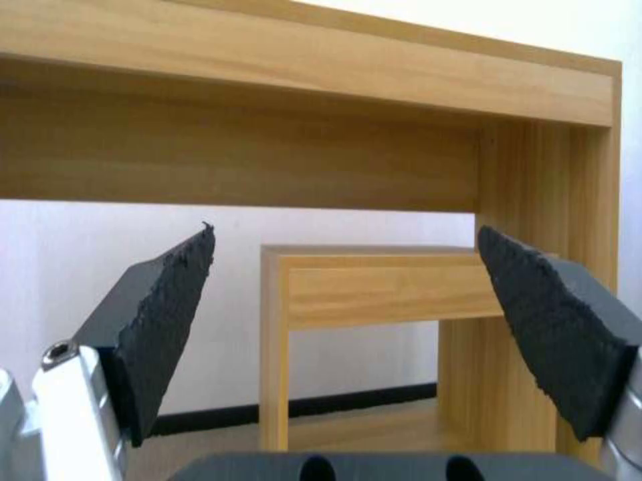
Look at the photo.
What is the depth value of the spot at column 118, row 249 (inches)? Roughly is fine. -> Approximately 37 inches.
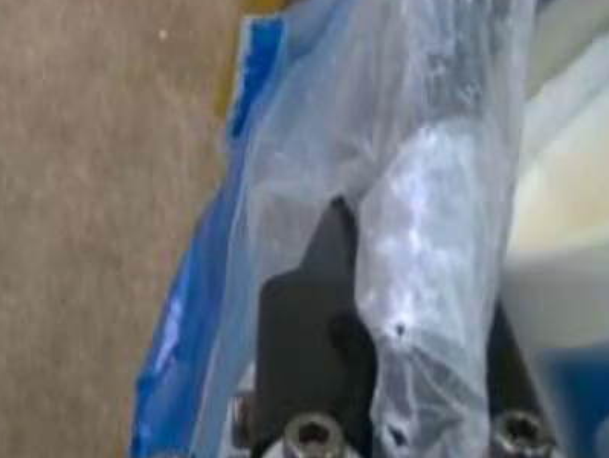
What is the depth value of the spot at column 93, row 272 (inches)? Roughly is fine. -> Approximately 16 inches.
